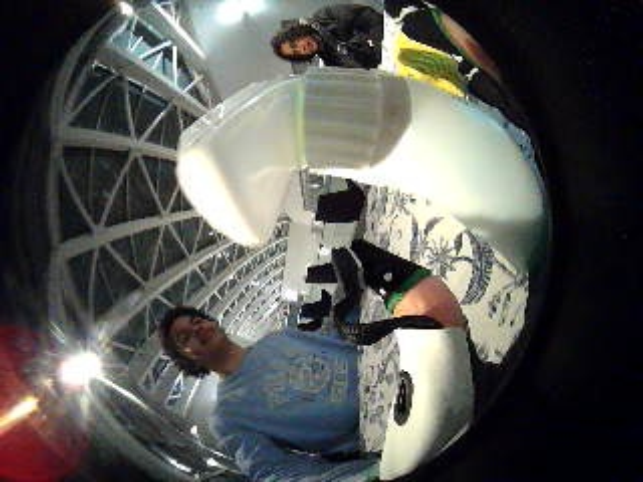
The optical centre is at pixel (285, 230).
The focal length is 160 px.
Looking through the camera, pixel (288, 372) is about 34 cm away.
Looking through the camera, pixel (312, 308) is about 356 cm away.
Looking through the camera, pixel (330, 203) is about 236 cm away.
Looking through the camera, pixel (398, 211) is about 27 cm away.
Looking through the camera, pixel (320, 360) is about 38 cm away.
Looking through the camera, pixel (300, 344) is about 45 cm away.
